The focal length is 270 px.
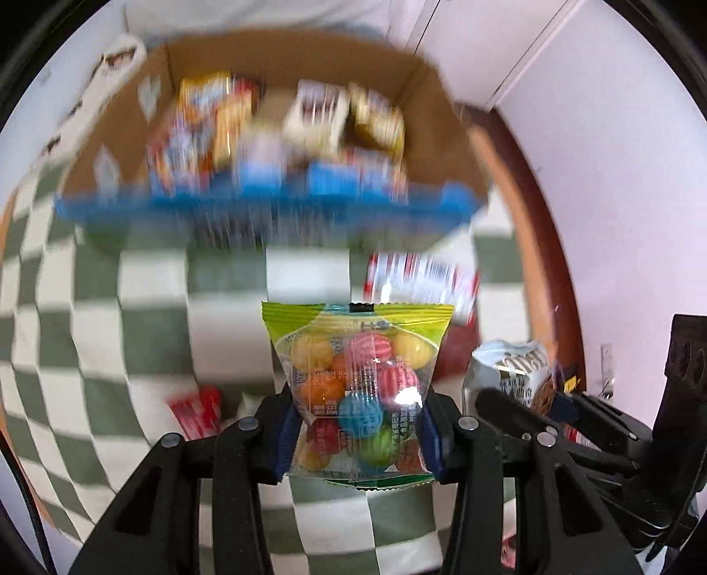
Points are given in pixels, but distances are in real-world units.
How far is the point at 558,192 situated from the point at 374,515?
6.782ft

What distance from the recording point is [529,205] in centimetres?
153.8

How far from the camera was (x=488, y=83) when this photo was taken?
1.467m

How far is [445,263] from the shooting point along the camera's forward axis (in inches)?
12.08

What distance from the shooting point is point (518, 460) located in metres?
0.058

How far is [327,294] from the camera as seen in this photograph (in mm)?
267

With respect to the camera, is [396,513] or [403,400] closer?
[403,400]

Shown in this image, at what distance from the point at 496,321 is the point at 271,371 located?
10.77 inches

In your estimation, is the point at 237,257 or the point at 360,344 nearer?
the point at 360,344

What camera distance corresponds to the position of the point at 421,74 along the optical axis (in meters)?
0.253

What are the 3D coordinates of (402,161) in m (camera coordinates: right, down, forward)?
(0.057, -0.175, 0.309)

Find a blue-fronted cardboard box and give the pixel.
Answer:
(283, 207)

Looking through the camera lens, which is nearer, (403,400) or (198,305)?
(403,400)

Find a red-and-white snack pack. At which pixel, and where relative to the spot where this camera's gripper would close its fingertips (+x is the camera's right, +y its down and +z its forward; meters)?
[423,278], offset (0.074, -0.058, 0.164)

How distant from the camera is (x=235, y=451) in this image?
0.063m

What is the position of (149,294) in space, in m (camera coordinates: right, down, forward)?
(-0.208, -0.004, 0.212)

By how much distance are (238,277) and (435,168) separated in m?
0.234

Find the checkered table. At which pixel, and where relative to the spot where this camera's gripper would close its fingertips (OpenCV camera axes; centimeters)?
(132, 336), offset (-22.9, 0.3, 7.4)

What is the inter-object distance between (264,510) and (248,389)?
0.140 metres

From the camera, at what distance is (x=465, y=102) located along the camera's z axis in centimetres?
168.7
